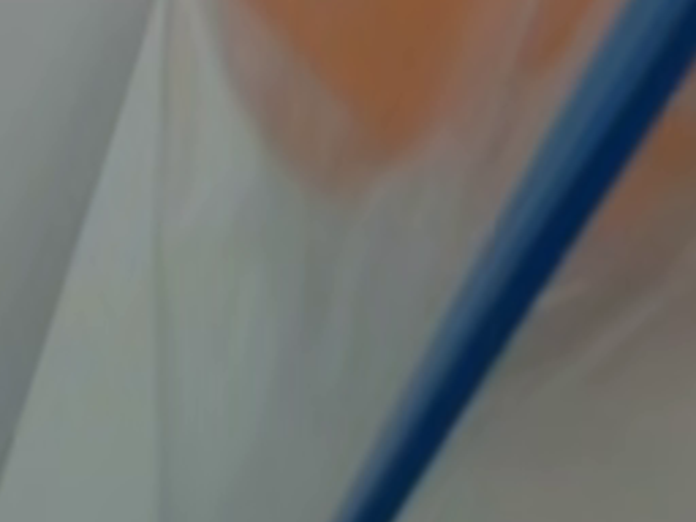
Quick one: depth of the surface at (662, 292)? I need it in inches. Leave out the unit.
10.3
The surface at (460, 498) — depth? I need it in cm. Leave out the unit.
27.6
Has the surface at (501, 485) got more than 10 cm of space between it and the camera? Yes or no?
yes
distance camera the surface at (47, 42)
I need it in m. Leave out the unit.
0.413
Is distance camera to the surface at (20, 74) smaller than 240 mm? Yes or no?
no
